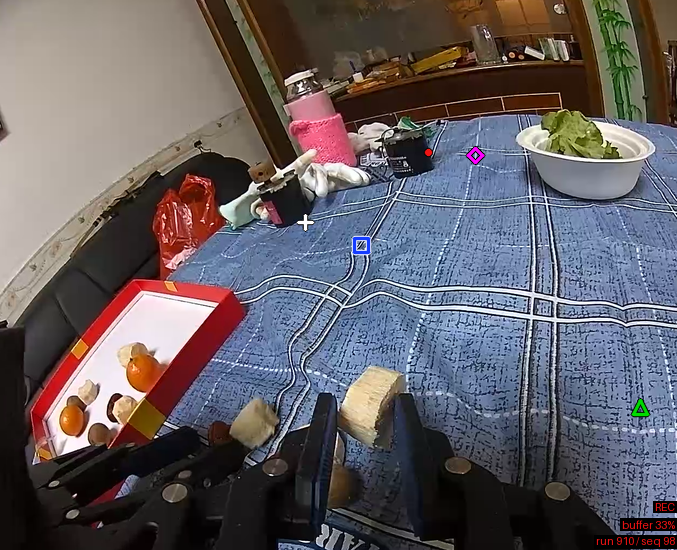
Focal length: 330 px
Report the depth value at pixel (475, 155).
Estimated at 399 mm.
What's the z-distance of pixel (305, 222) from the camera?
That's 422 mm.
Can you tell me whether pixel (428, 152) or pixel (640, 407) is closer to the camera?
pixel (640, 407)
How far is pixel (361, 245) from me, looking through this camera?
Pixel (361, 245) sits about 306 mm away.
